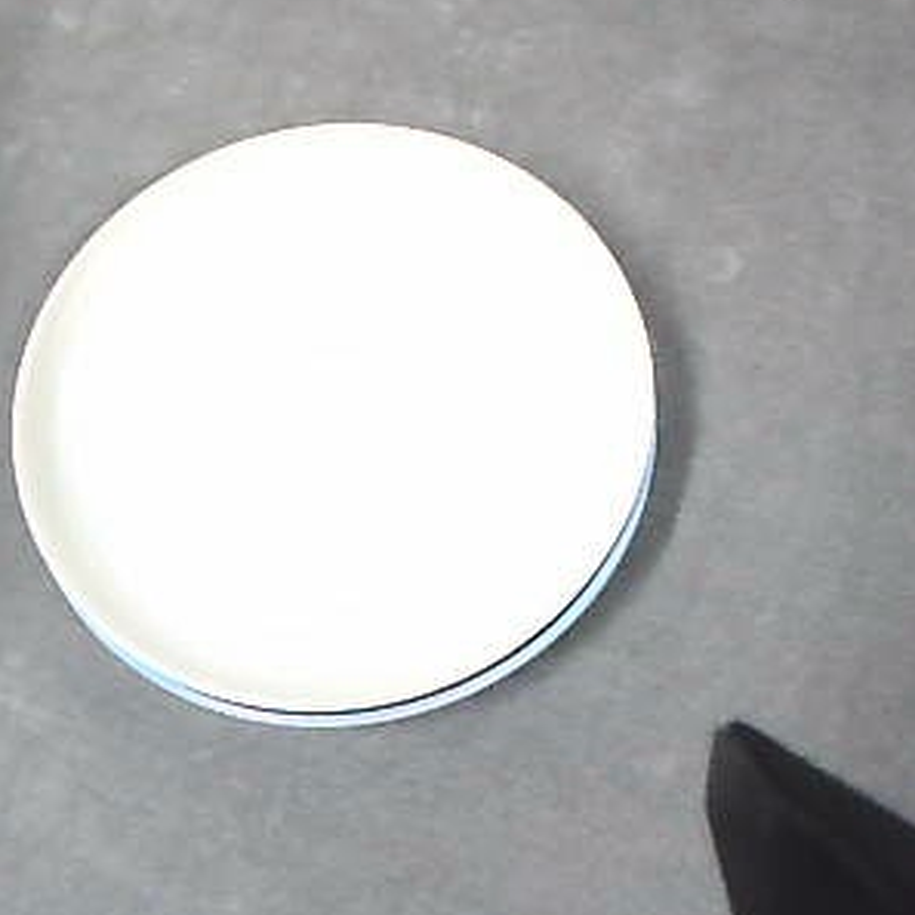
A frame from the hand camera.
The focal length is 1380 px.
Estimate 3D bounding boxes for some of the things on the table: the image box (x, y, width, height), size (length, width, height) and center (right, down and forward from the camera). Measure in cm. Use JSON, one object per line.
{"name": "white round plate", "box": [12, 123, 644, 601], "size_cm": [20.9, 20.2, 2.5], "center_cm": [-4.3, -1.6, 45.4]}

